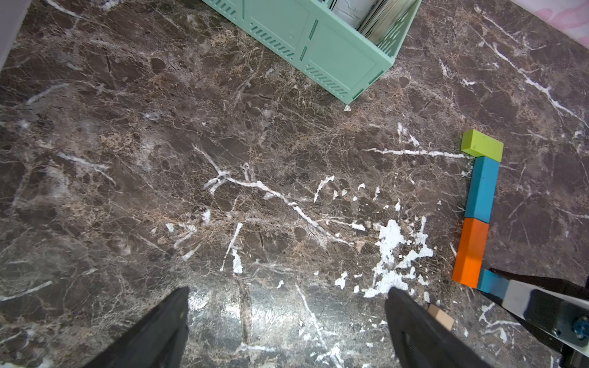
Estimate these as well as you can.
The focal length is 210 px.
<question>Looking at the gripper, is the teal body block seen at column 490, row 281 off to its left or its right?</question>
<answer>right</answer>
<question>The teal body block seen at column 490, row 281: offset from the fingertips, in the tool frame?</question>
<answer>Right by 28.3cm / down by 15.6cm / forward by 13.6cm</answer>
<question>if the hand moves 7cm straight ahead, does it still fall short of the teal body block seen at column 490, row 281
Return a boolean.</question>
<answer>True</answer>
